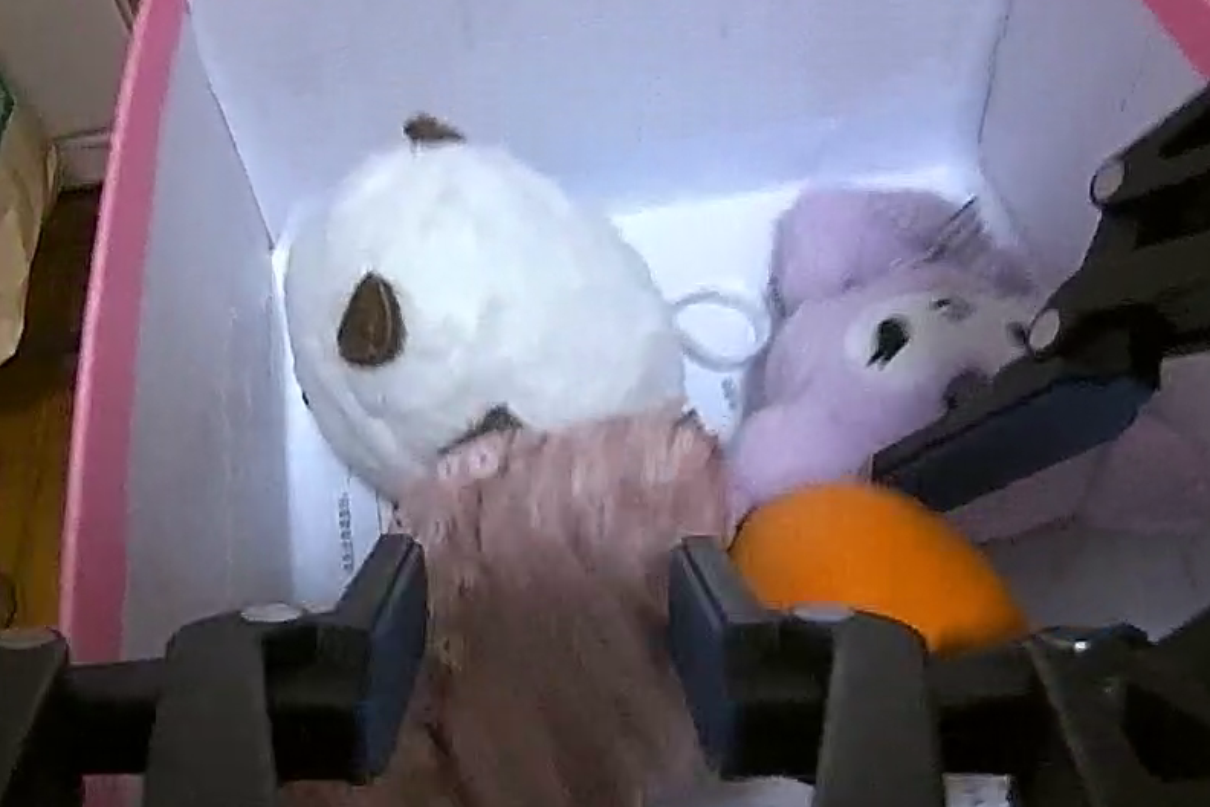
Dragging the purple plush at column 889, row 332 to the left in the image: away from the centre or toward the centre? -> Toward the centre.
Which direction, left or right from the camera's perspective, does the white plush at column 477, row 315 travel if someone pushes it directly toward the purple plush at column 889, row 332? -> Right.
